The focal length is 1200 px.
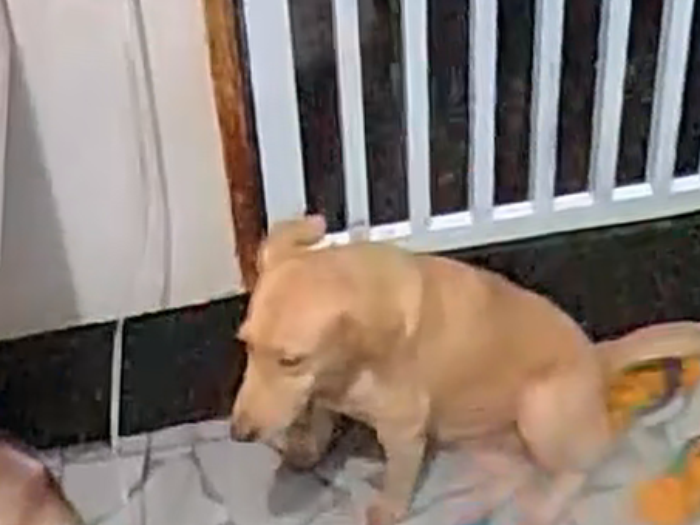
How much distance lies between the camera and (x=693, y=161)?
1.672 metres

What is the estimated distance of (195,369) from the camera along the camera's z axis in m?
1.707

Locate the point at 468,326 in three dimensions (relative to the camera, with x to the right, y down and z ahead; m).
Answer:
(0.147, 0.077, 1.548)

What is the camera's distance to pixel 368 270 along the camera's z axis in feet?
4.543

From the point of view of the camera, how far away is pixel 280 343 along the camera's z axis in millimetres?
1293

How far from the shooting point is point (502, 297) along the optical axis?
158.2 cm

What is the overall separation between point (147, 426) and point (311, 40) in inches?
32.50

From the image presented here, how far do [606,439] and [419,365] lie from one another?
41.9 centimetres

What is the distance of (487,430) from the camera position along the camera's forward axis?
1.710 meters

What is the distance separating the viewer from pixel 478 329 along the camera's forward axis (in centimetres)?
156.0

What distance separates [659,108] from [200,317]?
68.3 cm

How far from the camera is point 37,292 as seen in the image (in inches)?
65.23

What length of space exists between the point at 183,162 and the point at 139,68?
16.3 cm

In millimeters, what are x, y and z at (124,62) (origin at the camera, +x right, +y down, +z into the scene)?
(-269, -238, 1389)

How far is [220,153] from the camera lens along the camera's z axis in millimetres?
1517

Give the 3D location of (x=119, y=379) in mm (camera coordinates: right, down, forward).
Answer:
(-331, 163, 1720)

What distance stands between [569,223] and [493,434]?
0.311 metres

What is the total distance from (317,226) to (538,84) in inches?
19.10
